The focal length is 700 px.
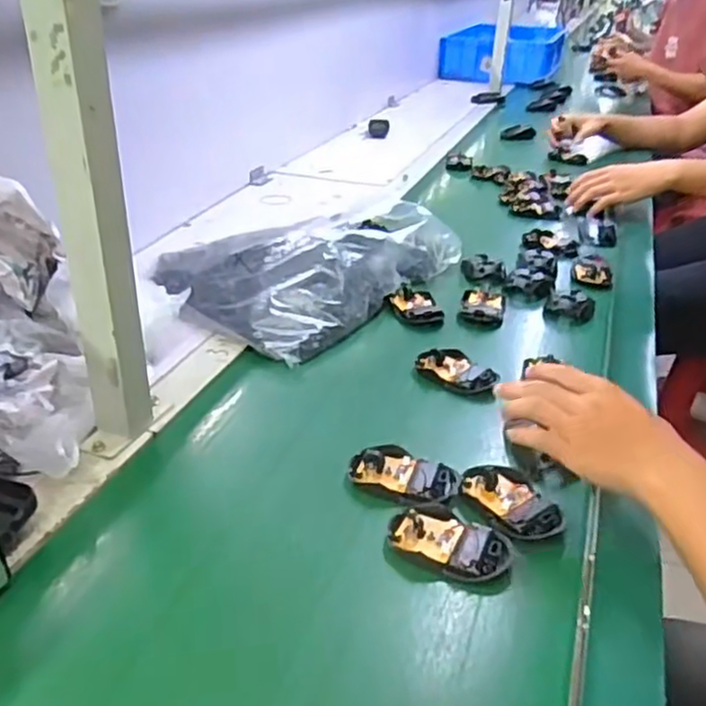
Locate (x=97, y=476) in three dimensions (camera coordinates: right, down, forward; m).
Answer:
(-0.225, 0.109, 0.611)

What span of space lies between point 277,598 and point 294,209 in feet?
2.893

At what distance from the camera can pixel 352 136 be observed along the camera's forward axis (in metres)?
1.826

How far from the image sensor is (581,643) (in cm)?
48.2

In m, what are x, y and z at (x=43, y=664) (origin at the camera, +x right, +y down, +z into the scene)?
(-0.204, 0.205, 0.455)

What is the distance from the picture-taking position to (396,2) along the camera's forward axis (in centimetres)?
248.6

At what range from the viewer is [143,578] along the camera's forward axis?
531 mm

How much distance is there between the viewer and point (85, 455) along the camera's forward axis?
2.050ft

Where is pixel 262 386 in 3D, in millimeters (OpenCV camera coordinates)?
(-99, 37, 762)

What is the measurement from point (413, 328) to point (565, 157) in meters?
0.988

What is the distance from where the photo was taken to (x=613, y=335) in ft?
2.857

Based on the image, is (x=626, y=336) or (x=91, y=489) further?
(x=626, y=336)

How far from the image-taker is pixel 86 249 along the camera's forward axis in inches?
22.12

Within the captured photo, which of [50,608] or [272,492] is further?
[272,492]

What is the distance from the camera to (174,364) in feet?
2.649

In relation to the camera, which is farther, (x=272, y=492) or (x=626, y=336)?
(x=626, y=336)

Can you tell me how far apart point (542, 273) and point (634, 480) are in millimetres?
535

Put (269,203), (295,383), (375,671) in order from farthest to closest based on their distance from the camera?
(269,203), (295,383), (375,671)

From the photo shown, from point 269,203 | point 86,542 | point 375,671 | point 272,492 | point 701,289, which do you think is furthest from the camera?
point 701,289

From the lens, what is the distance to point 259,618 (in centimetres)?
50.7

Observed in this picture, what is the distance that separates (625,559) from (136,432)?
1.451 ft

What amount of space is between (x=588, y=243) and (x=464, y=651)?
839mm

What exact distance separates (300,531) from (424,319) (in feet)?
1.295
